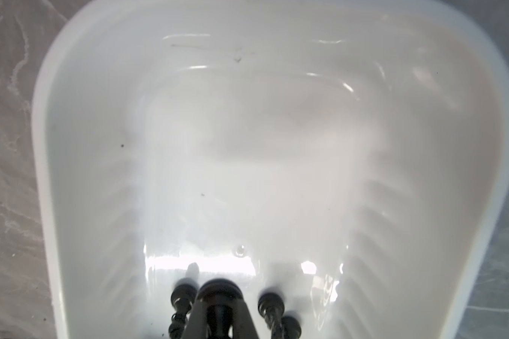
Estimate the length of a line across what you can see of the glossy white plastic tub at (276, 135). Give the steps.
Physical span: about 16.3 cm
Opposite edges: (39, 191), (506, 191)
Apparent span = 506 - 39 = 467 px
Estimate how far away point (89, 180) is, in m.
0.119
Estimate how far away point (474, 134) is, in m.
0.087
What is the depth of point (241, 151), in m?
0.151
